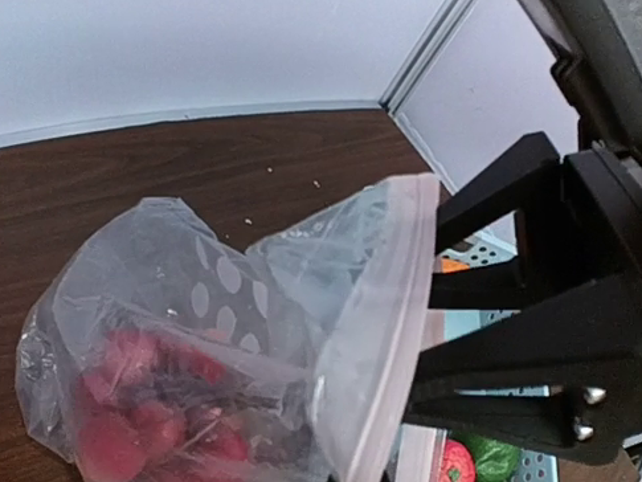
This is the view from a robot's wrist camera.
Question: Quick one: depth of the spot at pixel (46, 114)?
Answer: 0.417 m

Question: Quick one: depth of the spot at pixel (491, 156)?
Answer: 0.627 m

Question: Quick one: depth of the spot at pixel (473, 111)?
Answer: 0.635 m

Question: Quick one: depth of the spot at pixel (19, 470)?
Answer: 0.238 m

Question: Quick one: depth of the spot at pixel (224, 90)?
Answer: 0.542 m

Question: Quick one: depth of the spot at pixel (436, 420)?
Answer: 0.112 m

